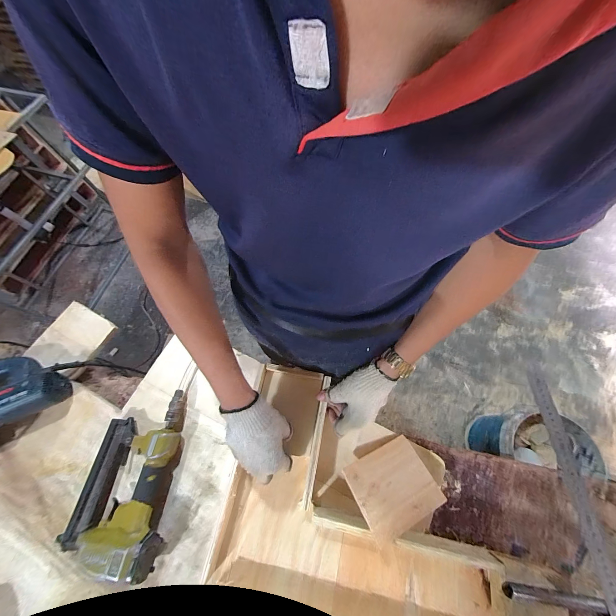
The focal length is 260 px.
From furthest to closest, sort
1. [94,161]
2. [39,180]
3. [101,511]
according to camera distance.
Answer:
[39,180], [101,511], [94,161]

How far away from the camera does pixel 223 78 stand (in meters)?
0.152

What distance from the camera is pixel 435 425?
1.152 metres

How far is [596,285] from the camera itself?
1.349 m

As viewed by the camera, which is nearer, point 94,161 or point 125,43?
point 125,43

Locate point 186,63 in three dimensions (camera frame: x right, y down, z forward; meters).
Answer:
(-0.071, -0.142, 0.151)

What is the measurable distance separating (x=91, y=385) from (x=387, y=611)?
2.132 ft

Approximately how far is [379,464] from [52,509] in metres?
0.562

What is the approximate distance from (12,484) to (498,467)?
2.847 feet

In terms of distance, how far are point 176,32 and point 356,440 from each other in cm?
53.4

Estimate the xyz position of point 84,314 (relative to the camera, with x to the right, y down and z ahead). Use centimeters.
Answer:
(-49.7, 1.5, 57.6)

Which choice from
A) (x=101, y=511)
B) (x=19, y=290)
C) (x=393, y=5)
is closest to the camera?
(x=393, y=5)

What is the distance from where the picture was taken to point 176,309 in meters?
0.330

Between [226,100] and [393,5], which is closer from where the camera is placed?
[393,5]

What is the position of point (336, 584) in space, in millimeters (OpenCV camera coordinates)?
(43, 417, 390)

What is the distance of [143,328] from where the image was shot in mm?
1379

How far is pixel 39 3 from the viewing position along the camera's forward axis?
0.499ft

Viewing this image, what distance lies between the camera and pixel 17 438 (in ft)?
1.604

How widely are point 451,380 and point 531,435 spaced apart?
344mm

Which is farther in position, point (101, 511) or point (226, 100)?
point (101, 511)

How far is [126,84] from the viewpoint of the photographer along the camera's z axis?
0.571 feet

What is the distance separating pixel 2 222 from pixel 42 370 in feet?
4.699

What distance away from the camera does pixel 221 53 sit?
14.2cm
